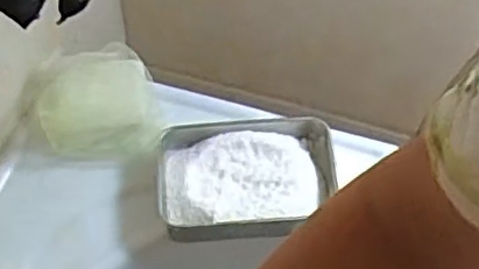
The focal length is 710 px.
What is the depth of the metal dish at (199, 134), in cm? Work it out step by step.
Endpoints: (156, 184), (336, 174)
Actual span ≈ 15.5 cm
Apparent span = sqrt((336 - 156)^2 + (184 - 174)^2) = 180 px
Depth = focal length * actual span / apparent span = 710 * 15.5 / 180 = 61.1 cm
